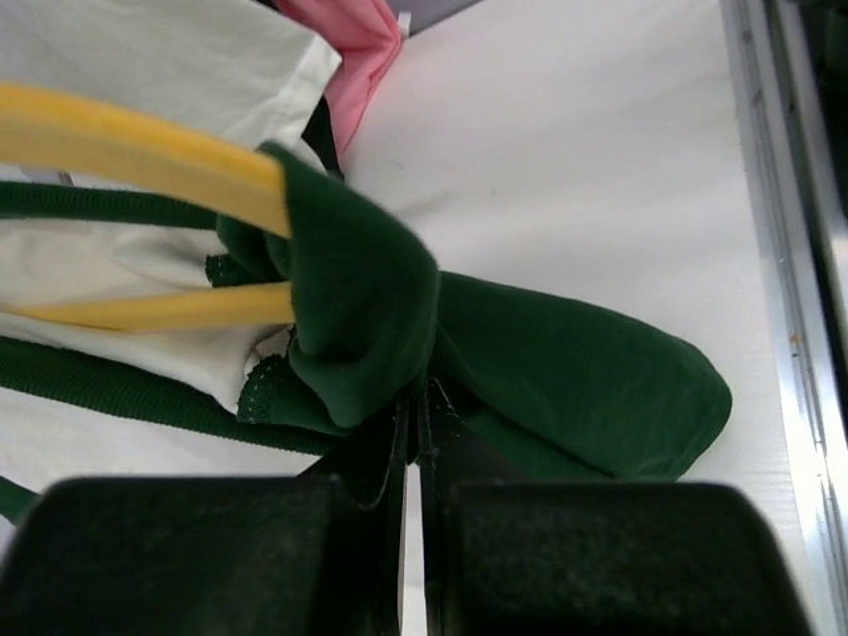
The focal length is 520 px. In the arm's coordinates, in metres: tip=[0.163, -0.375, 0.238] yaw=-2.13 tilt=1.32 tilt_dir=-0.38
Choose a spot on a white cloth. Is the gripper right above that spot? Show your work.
White cloth: at (228, 69)
Going straight down, the gripper lands at: (621, 472)
Offset right in the picture: about -0.142 m
Offset up in the picture: about 0.216 m
Picture right, in the arm's axes = (cos(yaw), sin(yaw)) = (cos(-2.13), sin(-2.13)) = (-0.531, -0.848)
Picture up, in the arm's axes = (-sin(yaw), cos(yaw)) = (0.848, -0.531)
Move = offset right * picture right + offset up * picture up = -0.142 * (-0.531, -0.848) + 0.216 * (0.848, -0.531) = (0.259, 0.006) m
New position = tip + move = (0.163, -0.375) + (0.259, 0.006) = (0.422, -0.369) m
Length of the move = sqrt(0.259^2 + 0.006^2) = 0.259 m
Lined up (within 0.02 m)? 0.259 >= 0.02, so no
